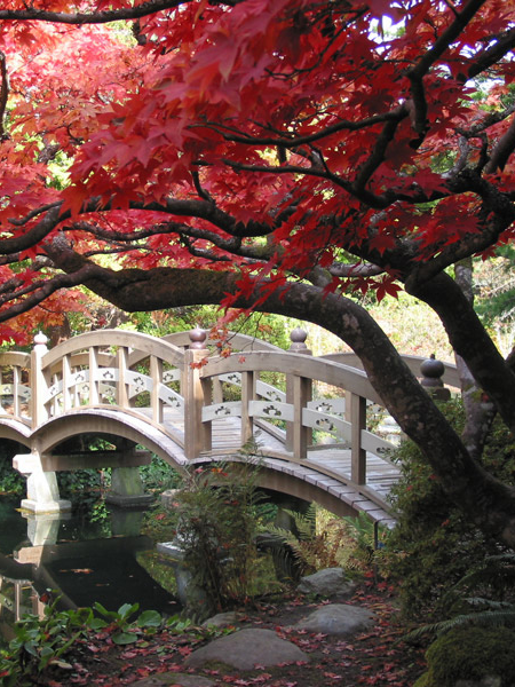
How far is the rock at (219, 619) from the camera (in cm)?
548.0
